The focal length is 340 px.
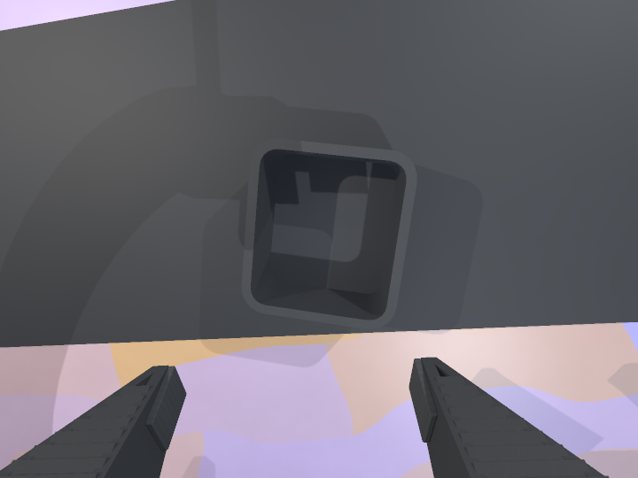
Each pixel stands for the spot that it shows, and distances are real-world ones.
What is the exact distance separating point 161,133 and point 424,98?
18.1 centimetres

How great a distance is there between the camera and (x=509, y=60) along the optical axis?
20.9 centimetres

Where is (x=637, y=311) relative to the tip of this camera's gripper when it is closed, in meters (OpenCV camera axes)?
(0.221, 0.003, 0.116)

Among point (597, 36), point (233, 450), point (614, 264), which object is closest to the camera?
point (597, 36)

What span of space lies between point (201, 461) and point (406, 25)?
1.204 feet

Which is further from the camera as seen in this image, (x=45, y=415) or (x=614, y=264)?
(x=45, y=415)

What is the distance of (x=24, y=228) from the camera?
0.877 feet

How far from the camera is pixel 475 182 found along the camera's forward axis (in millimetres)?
224

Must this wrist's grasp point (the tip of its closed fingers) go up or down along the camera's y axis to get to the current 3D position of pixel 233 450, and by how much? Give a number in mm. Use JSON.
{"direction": "down", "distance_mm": 132}

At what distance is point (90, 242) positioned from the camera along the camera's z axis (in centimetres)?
26.3

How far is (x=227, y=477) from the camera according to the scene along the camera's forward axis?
0.953 feet

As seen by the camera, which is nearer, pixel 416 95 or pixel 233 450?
pixel 416 95

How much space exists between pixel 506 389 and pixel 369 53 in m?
0.25

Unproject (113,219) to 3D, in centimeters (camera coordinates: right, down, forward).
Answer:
(-15.5, -1.4, 25.7)

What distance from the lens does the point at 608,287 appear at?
22.7cm

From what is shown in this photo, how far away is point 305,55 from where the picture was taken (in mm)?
221

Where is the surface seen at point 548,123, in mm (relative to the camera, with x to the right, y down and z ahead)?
(144, -72, 213)

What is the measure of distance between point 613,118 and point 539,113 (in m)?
0.04

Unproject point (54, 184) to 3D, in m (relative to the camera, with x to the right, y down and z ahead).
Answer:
(-0.200, -0.041, 0.258)

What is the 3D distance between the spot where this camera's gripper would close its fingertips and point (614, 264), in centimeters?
23.3

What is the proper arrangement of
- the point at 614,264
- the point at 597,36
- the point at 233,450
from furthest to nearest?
the point at 233,450, the point at 614,264, the point at 597,36

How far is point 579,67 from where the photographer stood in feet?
0.67

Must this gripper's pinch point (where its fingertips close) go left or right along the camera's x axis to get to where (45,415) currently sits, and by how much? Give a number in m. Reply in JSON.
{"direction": "left", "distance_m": 0.233}

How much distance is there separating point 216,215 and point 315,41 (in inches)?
5.31

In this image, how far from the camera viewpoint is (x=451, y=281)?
0.780 feet

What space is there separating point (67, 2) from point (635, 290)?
429 millimetres

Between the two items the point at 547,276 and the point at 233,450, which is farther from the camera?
the point at 233,450
